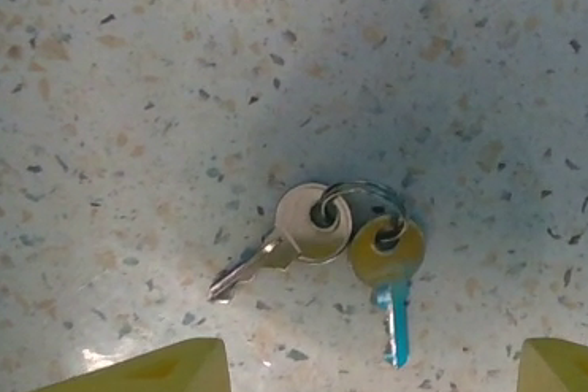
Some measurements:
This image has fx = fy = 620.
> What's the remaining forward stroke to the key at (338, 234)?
The key at (338, 234): 0.9 in.
